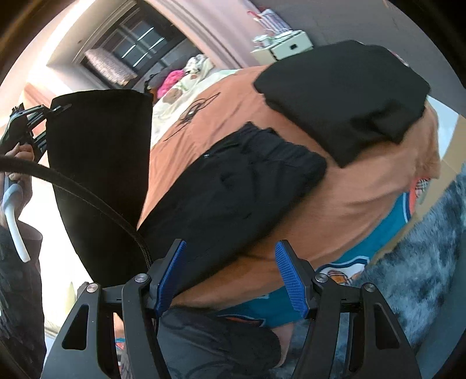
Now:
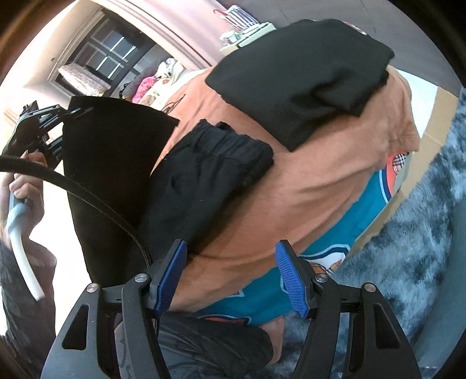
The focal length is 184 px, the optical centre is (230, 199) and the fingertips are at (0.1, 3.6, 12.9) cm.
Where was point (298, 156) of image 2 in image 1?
[347, 172]
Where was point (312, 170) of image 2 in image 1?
[358, 186]
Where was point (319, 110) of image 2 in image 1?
[369, 135]
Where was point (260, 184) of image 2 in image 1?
[312, 194]
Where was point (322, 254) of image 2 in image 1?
[347, 264]
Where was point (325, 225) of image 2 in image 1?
[359, 237]
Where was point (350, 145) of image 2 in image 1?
[390, 168]
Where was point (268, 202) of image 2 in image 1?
[319, 211]
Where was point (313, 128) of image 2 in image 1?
[360, 149]
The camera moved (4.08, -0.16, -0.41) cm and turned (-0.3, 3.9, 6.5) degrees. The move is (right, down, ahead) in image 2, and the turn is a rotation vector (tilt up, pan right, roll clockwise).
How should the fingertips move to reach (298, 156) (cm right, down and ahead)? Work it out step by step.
Same point in image 1: (347, 172)
Lens distortion: too large to triangulate
Depth ~ 21.3 cm
Right of the camera ~ 8.4 cm
Down from the camera ~ -5.3 cm
From the fingertips = (right, down, depth) - fingertips = (8.4, -5.3, 21.3) - (0.1, 3.6, 12.9) = (8.3, -8.9, 8.4) cm
Between the fingers? no
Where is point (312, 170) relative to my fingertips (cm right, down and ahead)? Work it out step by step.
Same point in image 1: (358, 186)
Lens distortion: too large to triangulate
Depth ~ 19.9 cm
Right of the camera ~ 9.6 cm
Down from the camera ~ -3.4 cm
From the fingertips = (right, down, depth) - fingertips = (9.6, -3.4, 19.9) - (0.1, 3.6, 12.9) = (9.5, -7.0, 7.0) cm
Between the fingers? no
